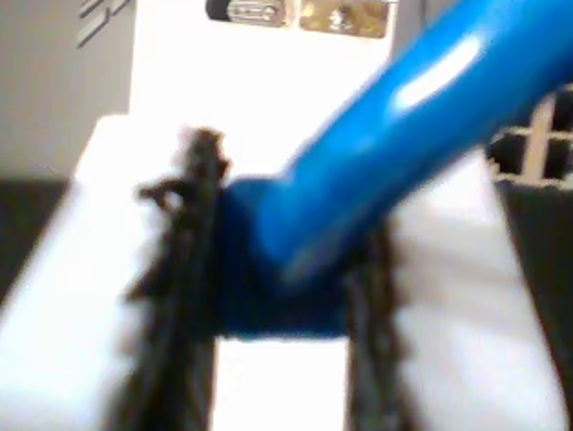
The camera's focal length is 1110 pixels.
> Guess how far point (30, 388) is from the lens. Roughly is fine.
7 centimetres.
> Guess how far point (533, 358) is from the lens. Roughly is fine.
7 centimetres.
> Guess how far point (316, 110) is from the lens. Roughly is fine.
302 centimetres.
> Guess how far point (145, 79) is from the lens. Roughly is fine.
295 centimetres.
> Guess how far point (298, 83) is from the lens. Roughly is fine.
301 centimetres.
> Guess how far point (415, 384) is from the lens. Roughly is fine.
7 centimetres.
